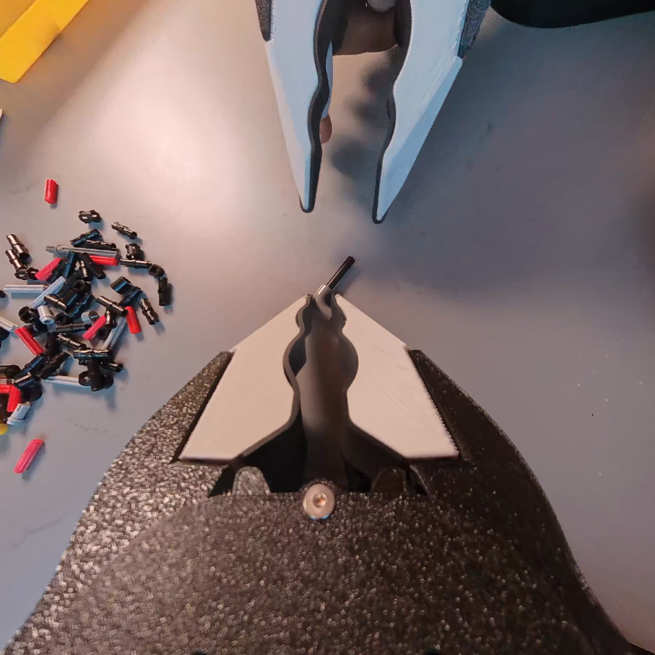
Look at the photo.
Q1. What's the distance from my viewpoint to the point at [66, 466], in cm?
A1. roughly 13.9 cm

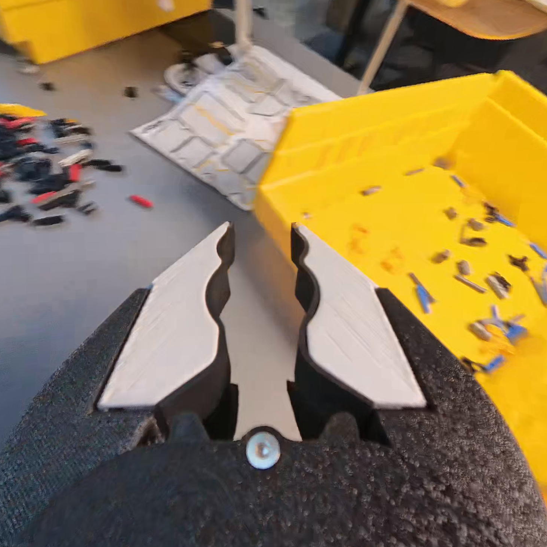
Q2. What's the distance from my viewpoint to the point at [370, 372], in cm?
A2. roughly 7.1 cm

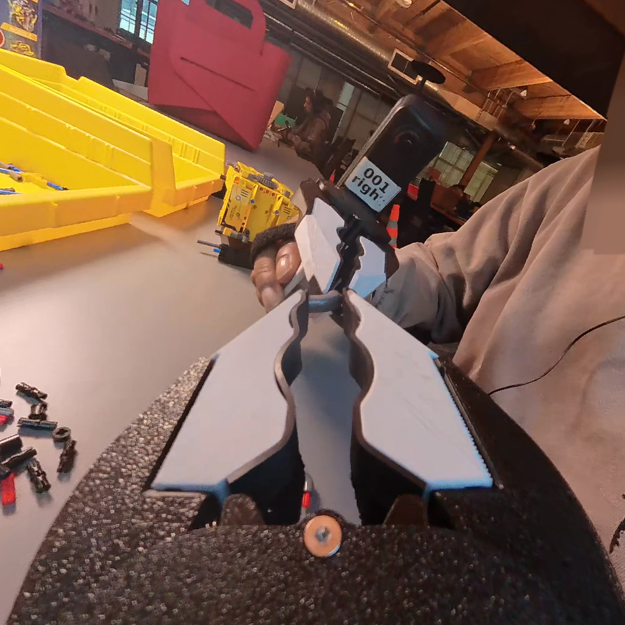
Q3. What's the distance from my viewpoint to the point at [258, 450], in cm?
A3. roughly 6.9 cm

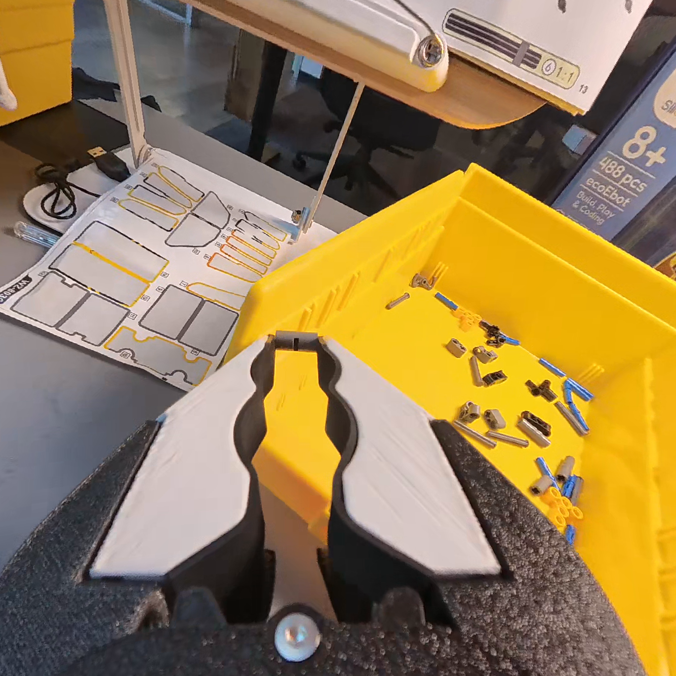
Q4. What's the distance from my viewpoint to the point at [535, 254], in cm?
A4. roughly 34.9 cm

